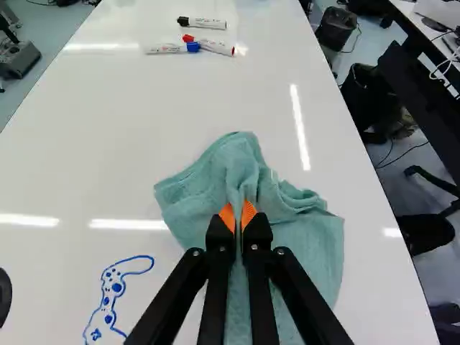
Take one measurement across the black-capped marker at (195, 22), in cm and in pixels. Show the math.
Actual size ≈ 12.2 cm
Endpoints: (176, 21), (226, 25)
Size in pixels = √((226 − 176)² + (25 − 21)²) = 50 px
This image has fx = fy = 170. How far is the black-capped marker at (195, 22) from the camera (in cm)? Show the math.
Depth = focal length × actual size ÷ size in pixels = 170 × 12.2 ÷ 50 = 41.5 cm
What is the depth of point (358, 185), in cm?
25.1
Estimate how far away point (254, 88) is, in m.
0.33
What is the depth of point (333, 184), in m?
0.25
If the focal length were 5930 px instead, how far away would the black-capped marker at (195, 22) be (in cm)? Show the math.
Depth = focal length × actual size ÷ size in pixels = 5930 × 12.2 ÷ 50 = 1446.9 cm
